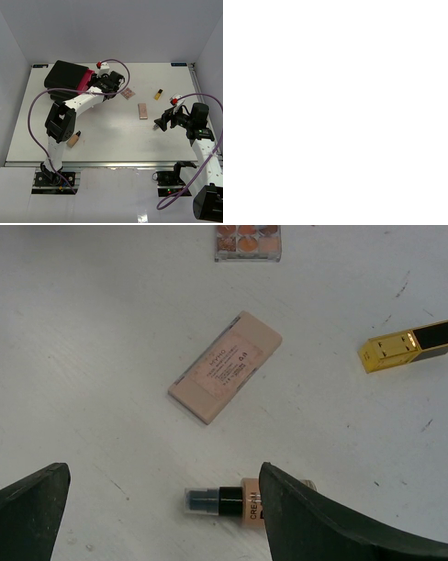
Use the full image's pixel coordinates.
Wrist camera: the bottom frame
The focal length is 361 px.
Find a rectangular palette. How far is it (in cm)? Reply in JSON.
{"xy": [224, 367], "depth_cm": 31.3}
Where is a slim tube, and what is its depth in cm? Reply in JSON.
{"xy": [232, 501], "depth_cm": 26.2}
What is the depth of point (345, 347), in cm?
32.4
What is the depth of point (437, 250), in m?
0.35
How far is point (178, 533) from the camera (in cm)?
28.5
